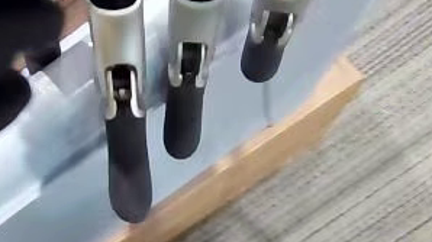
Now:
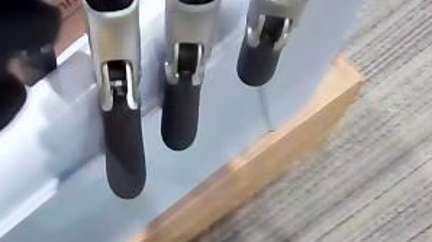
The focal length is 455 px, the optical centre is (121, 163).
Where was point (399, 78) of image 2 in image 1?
[394, 81]
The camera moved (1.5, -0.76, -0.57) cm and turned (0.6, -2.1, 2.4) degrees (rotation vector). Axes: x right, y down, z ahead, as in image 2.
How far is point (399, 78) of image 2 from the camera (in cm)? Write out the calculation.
In image 1: (394, 81)
Lens distortion: small
With the camera's turn undone = (394, 81) rotated by (-0.6, 2.1, -2.4) degrees = (413, 72)
Shift in x = 413 − 399 = 14 px
Pixels from centre = 413 − 121 = 292 px
Depth = (focal length × move right − pixels from centre × move ahead) / shift = (455 × 1.5 − 292 × (-0.57)) / 14 = (682.5 − (-166.44)) / 14 = 848.94 / 14 = 60.6 cm
